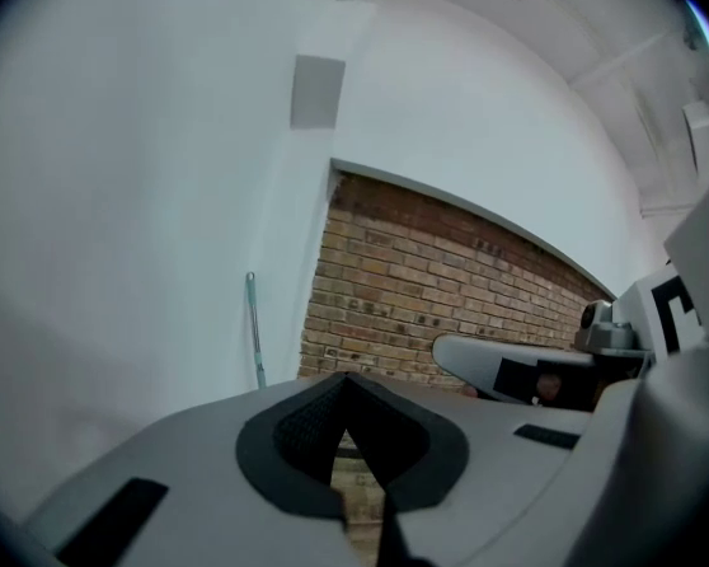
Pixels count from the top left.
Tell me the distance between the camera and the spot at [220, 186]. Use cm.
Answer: About 30.2 cm
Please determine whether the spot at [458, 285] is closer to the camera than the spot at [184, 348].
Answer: Nope
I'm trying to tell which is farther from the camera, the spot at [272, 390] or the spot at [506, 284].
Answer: The spot at [506, 284]
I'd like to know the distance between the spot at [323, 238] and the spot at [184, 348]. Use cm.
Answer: About 59.4 cm
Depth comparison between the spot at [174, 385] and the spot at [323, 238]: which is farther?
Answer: The spot at [323, 238]
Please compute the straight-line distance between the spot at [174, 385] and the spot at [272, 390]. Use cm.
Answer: About 38.2 cm
